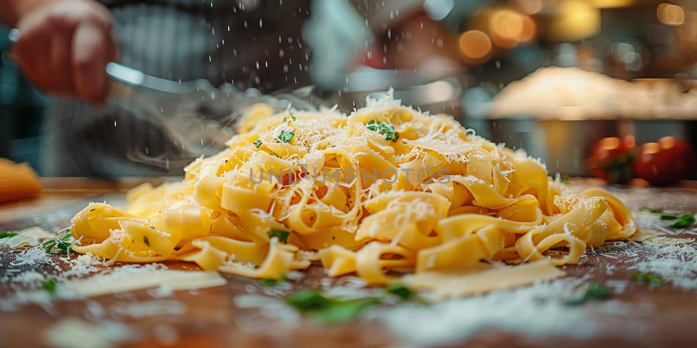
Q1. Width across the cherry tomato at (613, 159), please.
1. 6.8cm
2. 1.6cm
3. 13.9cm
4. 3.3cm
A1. 4

